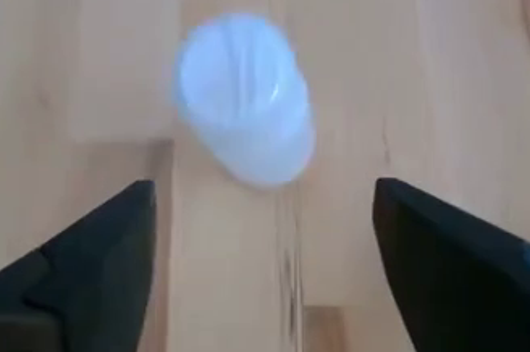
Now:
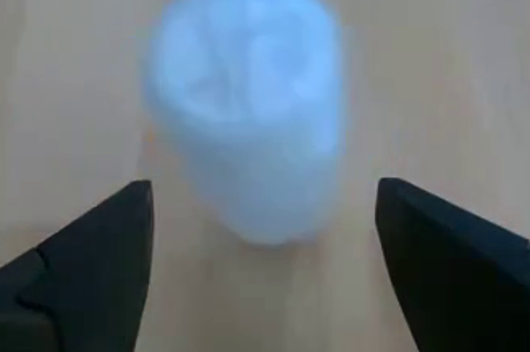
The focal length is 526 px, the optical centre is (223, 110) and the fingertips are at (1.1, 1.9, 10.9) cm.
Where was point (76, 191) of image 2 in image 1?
[131, 117]
